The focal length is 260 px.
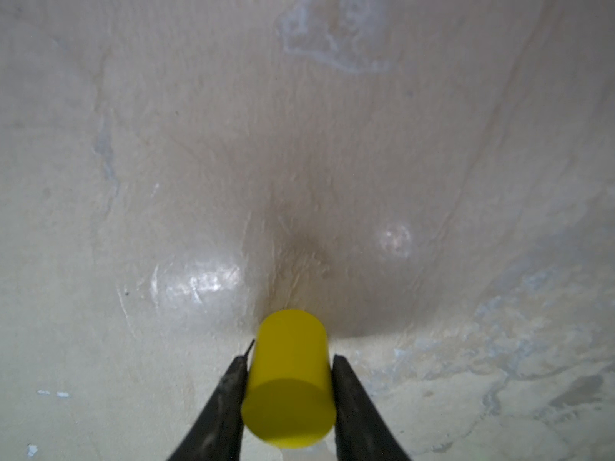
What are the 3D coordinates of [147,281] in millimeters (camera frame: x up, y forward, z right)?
(-19, 99, -64)

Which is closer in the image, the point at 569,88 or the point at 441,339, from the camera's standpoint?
the point at 569,88

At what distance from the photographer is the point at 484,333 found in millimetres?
111

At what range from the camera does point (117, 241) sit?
3.65 inches

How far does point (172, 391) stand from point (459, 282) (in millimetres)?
133

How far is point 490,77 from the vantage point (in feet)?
0.257

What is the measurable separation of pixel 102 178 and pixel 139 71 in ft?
0.119

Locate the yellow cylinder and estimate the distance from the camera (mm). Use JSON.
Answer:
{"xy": [291, 379], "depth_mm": 77}

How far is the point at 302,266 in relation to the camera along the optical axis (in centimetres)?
9.8

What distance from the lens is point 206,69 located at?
7.5 centimetres

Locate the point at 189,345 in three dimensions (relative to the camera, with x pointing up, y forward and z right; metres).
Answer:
(-0.047, 0.110, -0.052)

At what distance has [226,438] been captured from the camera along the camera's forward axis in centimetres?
6.6

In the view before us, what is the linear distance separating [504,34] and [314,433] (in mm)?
121

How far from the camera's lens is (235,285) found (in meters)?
0.101

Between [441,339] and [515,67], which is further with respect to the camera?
[441,339]

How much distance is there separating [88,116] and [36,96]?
16mm

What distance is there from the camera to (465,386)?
12.1 cm

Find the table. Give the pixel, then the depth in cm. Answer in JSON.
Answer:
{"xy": [201, 279], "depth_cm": 9.9}

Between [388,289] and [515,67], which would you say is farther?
[388,289]
